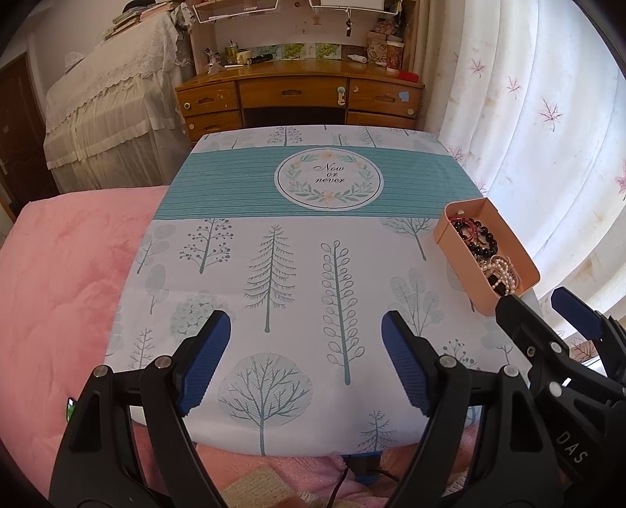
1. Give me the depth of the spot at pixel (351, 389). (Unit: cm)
21.7 centimeters.
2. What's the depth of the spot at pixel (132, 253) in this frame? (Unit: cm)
49.9 centimeters.
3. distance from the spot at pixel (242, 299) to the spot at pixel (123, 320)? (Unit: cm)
19.0 centimeters.
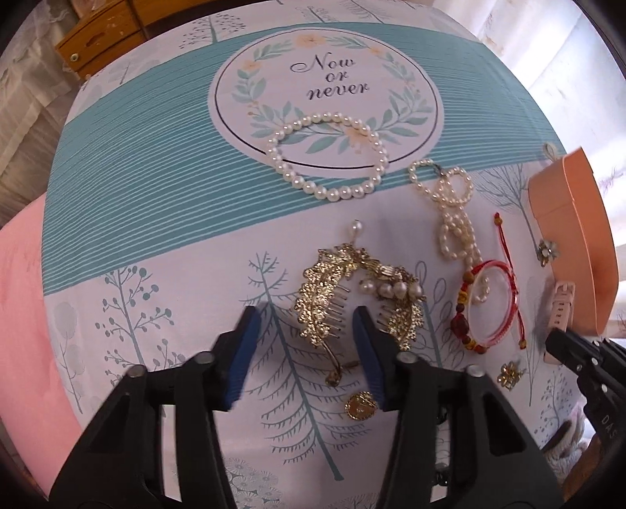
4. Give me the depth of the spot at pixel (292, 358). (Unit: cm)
12.3 centimeters.
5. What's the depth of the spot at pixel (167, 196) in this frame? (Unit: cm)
14.3 centimeters.
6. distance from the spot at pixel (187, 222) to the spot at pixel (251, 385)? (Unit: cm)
10.7 centimeters.
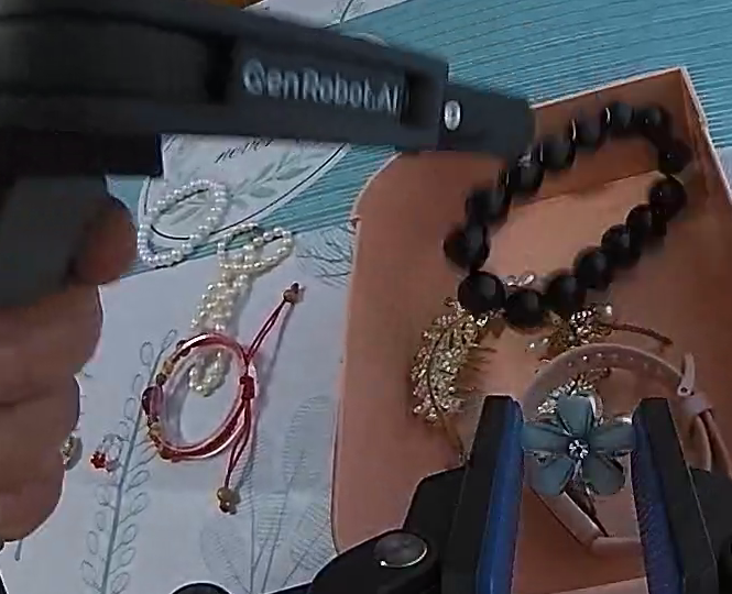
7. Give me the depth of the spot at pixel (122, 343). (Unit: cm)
37.2 centimeters.
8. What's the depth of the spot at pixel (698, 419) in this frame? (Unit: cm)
16.9 centimeters.
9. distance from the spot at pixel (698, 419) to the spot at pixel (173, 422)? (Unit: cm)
23.5 centimeters.
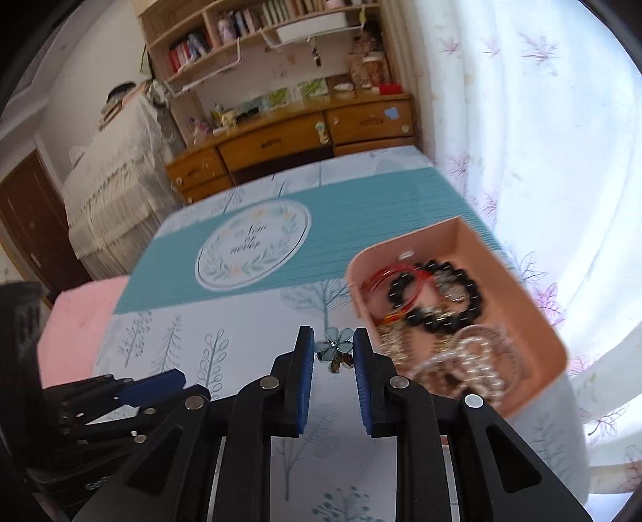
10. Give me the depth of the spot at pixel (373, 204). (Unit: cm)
34.9 centimeters.
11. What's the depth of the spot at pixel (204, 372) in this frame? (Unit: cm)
22.5 centimeters.
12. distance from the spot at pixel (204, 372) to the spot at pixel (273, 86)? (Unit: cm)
151.7 centimeters.
